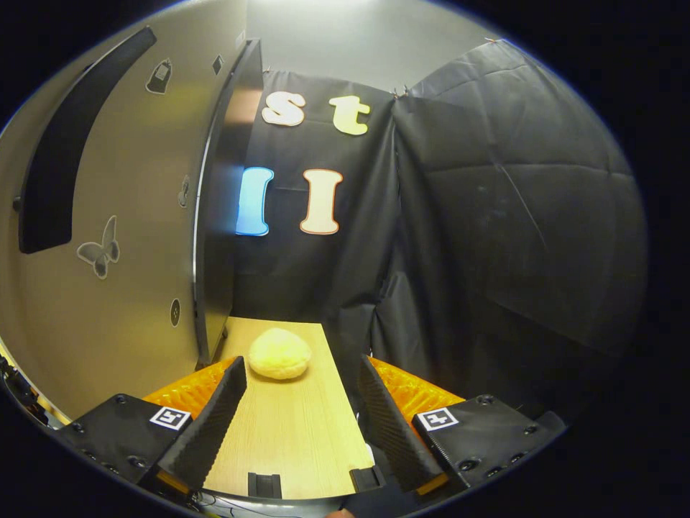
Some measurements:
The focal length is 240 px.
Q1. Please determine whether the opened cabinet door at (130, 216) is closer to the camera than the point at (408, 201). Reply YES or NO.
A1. YES

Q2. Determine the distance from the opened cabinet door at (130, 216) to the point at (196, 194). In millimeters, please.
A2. approximately 183 millimeters

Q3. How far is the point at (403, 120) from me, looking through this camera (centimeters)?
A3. approximately 86.6 centimeters

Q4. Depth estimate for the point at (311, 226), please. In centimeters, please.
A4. approximately 88.0 centimeters

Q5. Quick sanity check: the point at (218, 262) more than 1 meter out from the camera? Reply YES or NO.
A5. NO

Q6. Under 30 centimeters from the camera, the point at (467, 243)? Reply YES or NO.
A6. NO

